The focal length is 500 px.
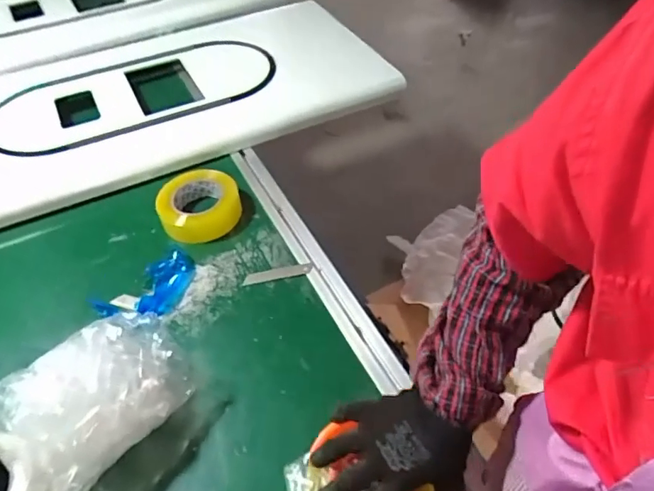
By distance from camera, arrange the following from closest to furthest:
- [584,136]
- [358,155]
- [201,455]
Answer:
[584,136]
[201,455]
[358,155]

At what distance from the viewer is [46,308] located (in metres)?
0.72

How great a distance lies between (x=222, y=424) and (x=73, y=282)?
1.106ft

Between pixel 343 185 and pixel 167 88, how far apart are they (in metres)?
1.23

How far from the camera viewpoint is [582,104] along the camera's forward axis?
0.723 feet

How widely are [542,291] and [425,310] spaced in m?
1.05

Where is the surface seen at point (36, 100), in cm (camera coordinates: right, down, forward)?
(-58.5, -29.2, 101.0)

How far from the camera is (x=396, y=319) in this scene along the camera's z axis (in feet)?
4.64

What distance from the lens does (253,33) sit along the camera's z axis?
1.09 meters

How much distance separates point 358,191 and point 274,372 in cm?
169.8

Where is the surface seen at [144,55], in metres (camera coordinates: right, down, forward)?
(-0.396, -0.411, 1.088)

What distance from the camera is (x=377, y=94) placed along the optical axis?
108.6cm

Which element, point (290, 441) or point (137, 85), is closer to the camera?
point (290, 441)

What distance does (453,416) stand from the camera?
0.45 metres

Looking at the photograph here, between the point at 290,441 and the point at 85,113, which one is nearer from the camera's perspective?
the point at 290,441

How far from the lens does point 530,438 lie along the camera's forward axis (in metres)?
0.43

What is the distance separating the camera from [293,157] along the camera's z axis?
2.05m

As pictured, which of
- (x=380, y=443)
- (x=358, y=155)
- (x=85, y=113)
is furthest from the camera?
(x=358, y=155)

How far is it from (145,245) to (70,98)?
17.94 inches

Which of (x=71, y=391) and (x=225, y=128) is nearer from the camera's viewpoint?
(x=71, y=391)

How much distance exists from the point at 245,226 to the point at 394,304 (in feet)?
2.66

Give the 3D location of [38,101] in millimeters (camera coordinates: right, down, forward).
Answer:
(-580, -290, 1009)

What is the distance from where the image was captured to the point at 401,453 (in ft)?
1.50
